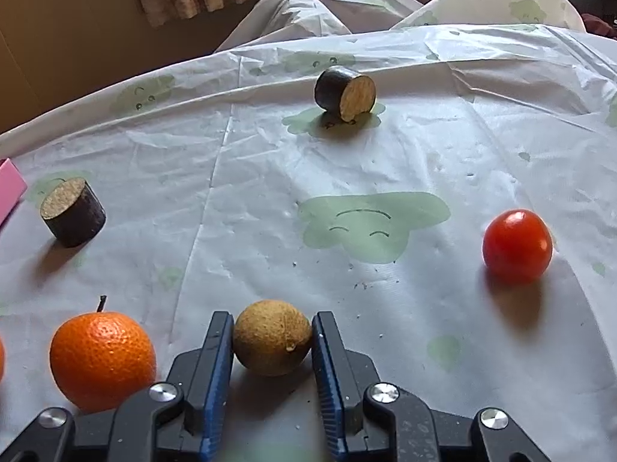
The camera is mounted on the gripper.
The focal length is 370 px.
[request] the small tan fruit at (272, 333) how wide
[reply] Best guess: 2.4 centimetres.
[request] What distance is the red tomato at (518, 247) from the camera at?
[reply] Approximately 11.1 centimetres.
